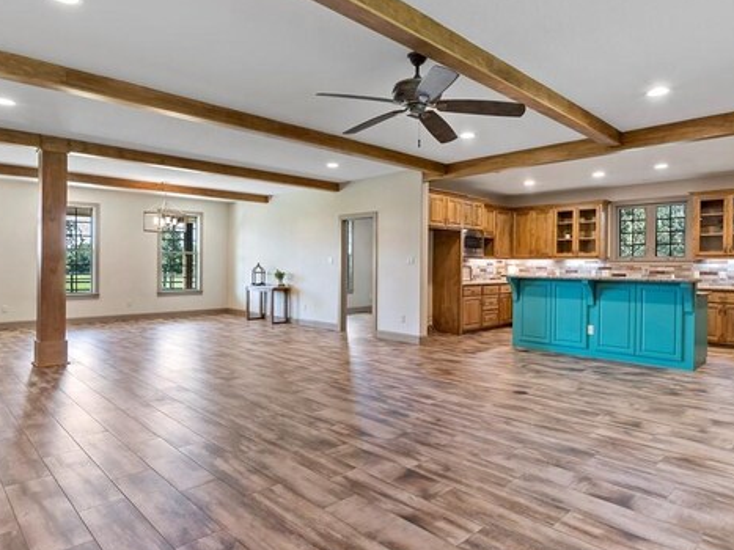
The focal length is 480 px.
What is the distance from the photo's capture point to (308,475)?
2818 millimetres

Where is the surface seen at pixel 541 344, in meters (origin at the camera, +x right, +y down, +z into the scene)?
(2.44, 0.98, 6.62)

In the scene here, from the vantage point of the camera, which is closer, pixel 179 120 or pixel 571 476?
pixel 571 476

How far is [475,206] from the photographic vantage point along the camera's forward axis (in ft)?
28.6

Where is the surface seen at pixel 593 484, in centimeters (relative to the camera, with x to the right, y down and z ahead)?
(128, 119, 267)

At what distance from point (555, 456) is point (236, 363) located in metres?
4.01

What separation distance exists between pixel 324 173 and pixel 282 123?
2867mm

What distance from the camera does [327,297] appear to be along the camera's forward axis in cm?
919

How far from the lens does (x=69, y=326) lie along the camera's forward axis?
9.26m

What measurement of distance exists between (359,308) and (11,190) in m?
7.46

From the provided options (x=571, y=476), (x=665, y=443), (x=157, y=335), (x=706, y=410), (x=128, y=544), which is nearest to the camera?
(x=128, y=544)

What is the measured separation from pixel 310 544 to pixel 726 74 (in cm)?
439

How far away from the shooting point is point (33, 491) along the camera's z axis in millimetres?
2647

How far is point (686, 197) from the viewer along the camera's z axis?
7.78m

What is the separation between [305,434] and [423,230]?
4526 millimetres

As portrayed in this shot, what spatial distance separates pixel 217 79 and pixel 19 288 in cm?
738

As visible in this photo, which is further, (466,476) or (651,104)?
(651,104)

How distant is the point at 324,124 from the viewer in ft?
17.0

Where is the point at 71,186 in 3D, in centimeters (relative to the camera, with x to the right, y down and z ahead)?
(-559, -168, 924)

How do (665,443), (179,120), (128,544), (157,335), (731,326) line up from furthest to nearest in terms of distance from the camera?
(157,335), (731,326), (179,120), (665,443), (128,544)

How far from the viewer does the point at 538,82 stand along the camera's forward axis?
3.86 m

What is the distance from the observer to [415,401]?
169 inches
